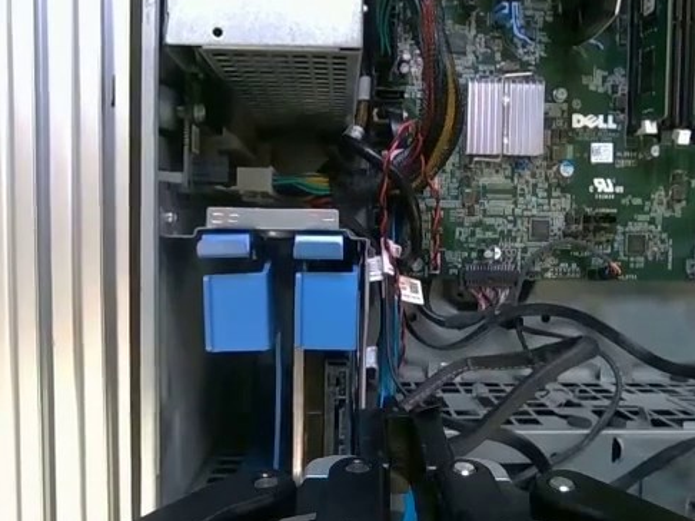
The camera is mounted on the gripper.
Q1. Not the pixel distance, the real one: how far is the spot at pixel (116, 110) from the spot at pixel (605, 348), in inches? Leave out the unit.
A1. 12.9

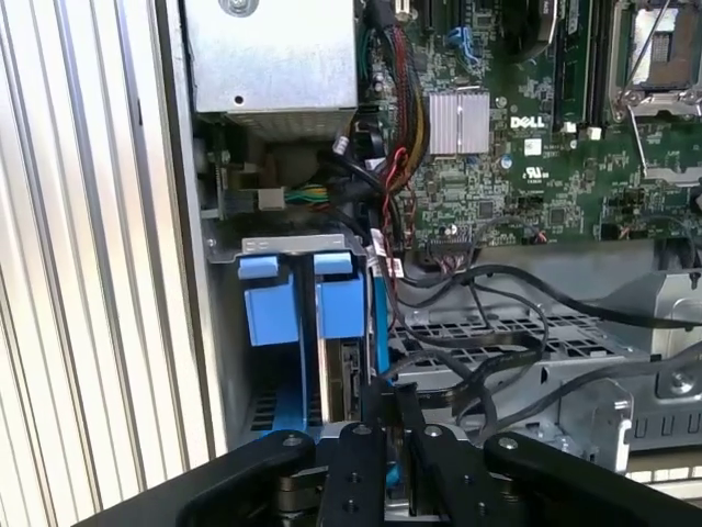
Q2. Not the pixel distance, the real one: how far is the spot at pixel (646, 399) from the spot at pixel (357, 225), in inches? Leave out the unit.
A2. 8.8

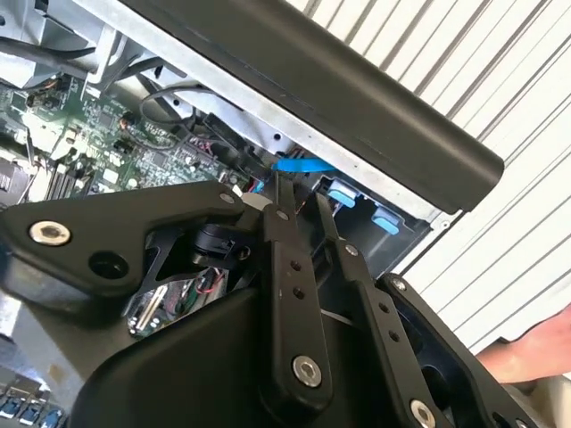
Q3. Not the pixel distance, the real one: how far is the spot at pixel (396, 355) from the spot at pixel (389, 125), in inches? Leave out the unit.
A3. 4.7

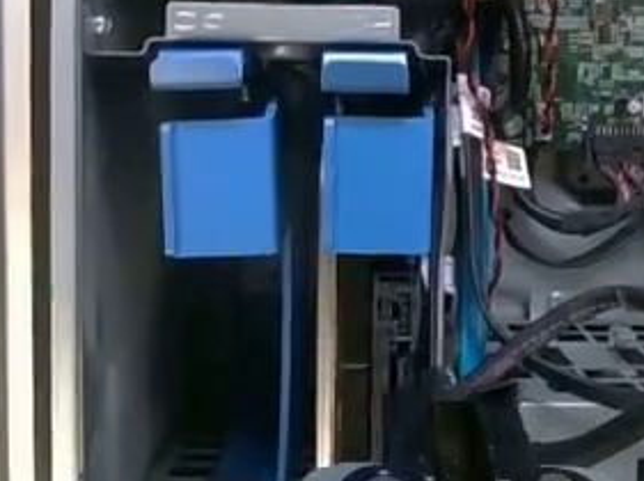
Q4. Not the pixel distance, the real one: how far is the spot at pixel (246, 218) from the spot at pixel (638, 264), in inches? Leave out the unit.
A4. 7.6

